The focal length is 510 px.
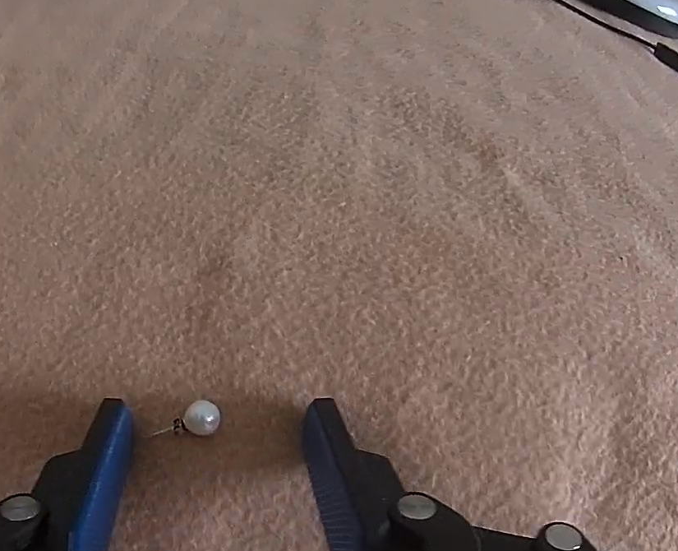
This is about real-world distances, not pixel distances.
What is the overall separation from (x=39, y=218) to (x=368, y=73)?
0.145 meters

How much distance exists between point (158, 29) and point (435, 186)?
0.152 meters

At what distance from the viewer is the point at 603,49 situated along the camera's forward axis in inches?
10.86

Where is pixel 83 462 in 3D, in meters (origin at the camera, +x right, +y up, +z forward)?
(-0.047, -0.036, 0.082)

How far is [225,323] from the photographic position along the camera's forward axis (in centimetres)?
13.2

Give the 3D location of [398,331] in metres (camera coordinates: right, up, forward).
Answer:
(0.017, -0.015, 0.139)

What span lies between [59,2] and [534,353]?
28.9 cm

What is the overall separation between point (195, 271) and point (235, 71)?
10.2cm

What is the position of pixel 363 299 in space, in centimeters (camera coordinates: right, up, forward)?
(0.7, -0.7, 14.3)

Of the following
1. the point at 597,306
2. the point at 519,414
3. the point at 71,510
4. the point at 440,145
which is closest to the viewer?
the point at 71,510

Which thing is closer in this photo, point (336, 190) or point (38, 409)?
point (38, 409)

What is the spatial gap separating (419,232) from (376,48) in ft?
0.363

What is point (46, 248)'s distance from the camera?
13.6 cm

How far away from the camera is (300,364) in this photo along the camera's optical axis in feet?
0.425

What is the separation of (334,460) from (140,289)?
76mm

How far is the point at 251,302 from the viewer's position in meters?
0.137

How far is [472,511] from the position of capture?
0.379 ft

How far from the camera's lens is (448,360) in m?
0.137

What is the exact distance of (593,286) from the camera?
16.0cm

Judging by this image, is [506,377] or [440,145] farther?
[440,145]

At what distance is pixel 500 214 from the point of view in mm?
171

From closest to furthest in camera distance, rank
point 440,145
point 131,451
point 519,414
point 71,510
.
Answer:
point 71,510
point 131,451
point 519,414
point 440,145

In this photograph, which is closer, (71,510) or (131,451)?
(71,510)
